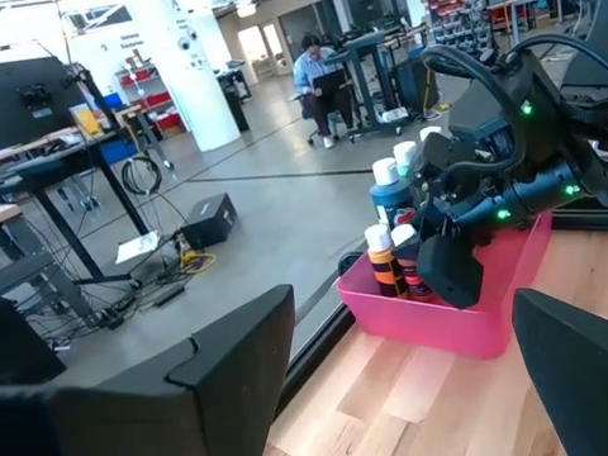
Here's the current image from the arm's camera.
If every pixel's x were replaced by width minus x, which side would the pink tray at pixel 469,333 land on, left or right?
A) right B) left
B) left
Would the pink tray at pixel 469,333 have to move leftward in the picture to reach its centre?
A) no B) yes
B) yes
